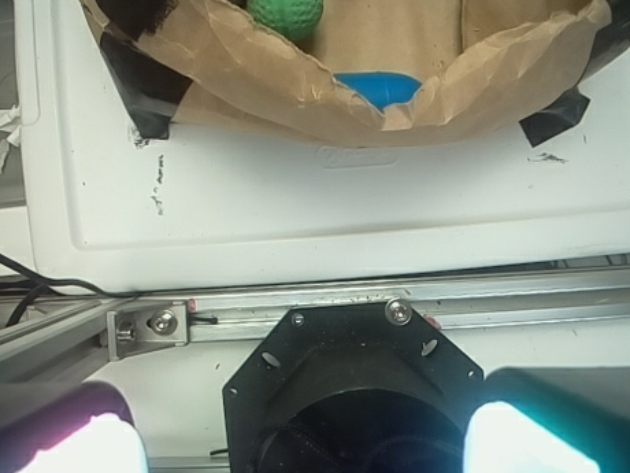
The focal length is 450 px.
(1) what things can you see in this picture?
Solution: there's an open brown paper bag with a green textured item and a blue item in it, black tape, a white plastic surface, metal rails, a black bracket and some black cable.
(2) For this image, determine the depth of point (589, 332). Give it in cm. Return JSON.
Solution: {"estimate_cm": 28.9}
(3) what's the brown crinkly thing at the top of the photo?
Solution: it's an open brown paper bag with its edge torn or crumpled.
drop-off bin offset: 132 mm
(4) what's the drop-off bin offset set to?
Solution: the drop-off bin offset is 132 mm.
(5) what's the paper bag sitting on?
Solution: it's on a white plastic surface with a raised edge, next to a metal frame.
